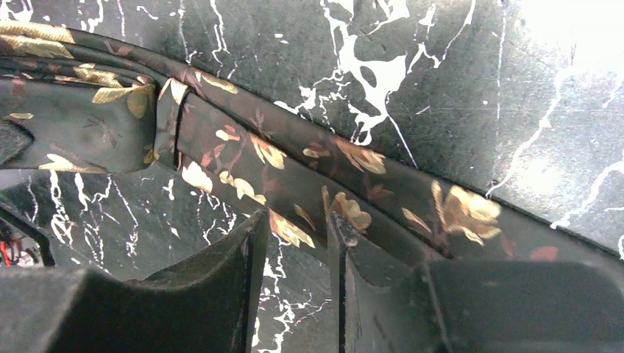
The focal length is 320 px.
Question: Depth estimate for the strip at <309, 173>, please. Report lengths in cm. Tell me briefly.
Answer: The depth of the strip at <309, 173> is 14.9 cm.

Question: What is the Euclidean distance between the strip at <309, 173> and the surface at <277, 188>? Report lengths in cm. Answer in a sentence.
Answer: The segment joining the strip at <309, 173> and the surface at <277, 188> has a length of 1.9 cm.

Question: What's the z-distance of the surface at <291, 129> from the camera? Report lengths in cm. Answer in a sentence.
Answer: Judging by eye, the surface at <291, 129> is 14.9 cm from the camera.

Question: the depth at the surface at <330, 108>? Report lengths in cm. Answer in a sentence.
Answer: From where the picture was taken, the surface at <330, 108> is about 14.0 cm away.

Question: In this image, which is closer: the surface at <34, 28> or the surface at <355, 255>? Answer in a sentence.
Answer: Out of the surface at <34, 28> and the surface at <355, 255>, closest to the camera is the surface at <355, 255>.

